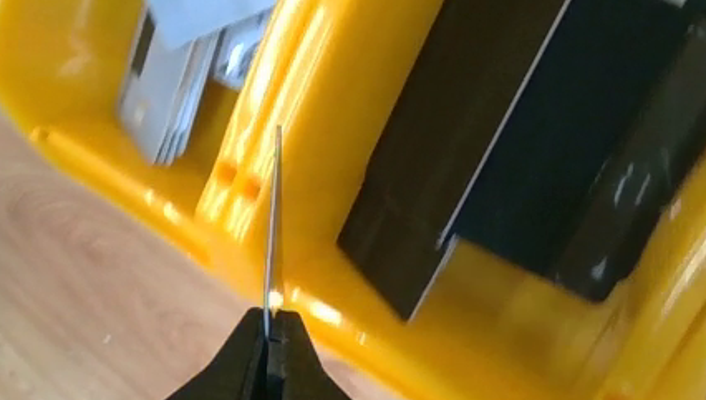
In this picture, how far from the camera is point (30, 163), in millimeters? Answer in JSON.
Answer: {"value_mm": 345}
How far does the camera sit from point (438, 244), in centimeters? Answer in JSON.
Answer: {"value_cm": 22}
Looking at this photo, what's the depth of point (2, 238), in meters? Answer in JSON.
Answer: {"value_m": 0.36}
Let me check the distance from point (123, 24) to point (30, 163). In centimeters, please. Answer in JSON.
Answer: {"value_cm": 10}
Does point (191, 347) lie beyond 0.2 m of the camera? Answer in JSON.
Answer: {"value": true}
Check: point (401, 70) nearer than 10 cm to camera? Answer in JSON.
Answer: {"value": false}
